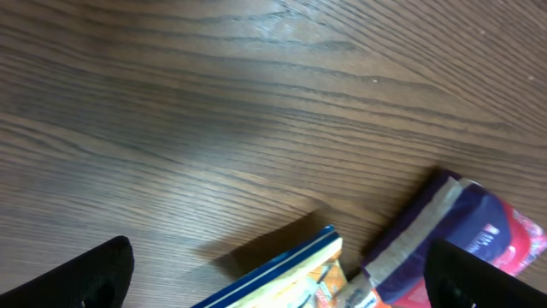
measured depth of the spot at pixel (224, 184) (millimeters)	221
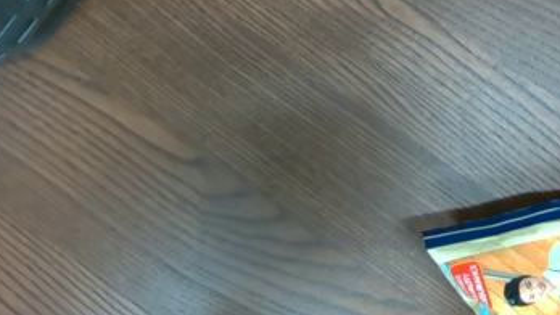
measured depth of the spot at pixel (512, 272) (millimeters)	285
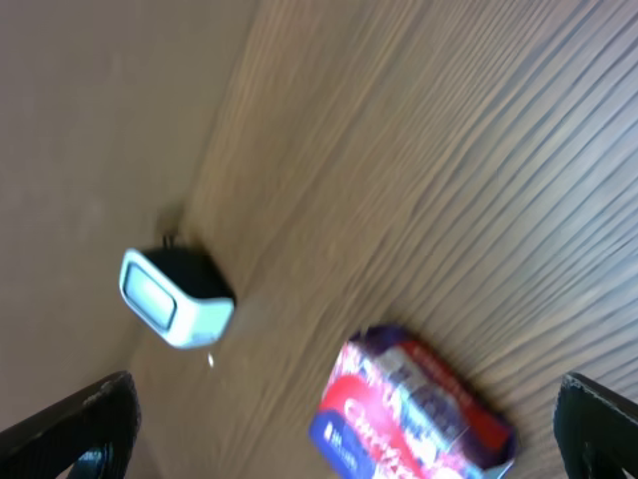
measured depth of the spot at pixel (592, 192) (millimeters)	229
